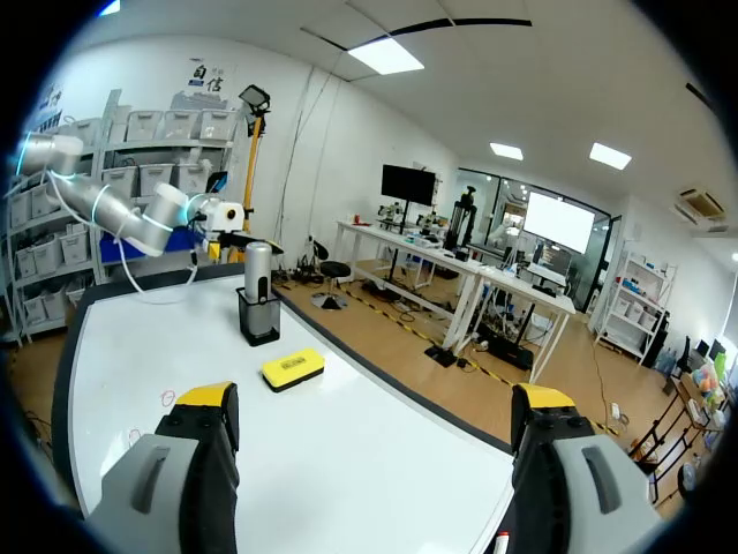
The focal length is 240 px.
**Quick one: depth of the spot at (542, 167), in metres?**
3.68 metres

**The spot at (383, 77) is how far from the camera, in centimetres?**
227 centimetres

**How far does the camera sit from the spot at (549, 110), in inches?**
69 inches

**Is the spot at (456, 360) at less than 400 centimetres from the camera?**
yes

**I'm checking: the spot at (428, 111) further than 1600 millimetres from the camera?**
yes

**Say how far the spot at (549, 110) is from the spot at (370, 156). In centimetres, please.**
258 centimetres

